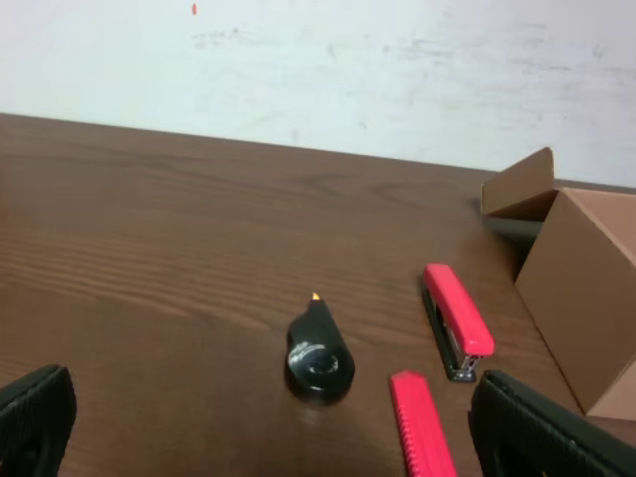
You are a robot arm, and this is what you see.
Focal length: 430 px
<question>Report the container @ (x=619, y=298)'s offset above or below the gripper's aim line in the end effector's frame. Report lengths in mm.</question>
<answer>Down by 74 mm</answer>
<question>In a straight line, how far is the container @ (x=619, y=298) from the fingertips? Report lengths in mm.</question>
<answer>Around 269 mm</answer>
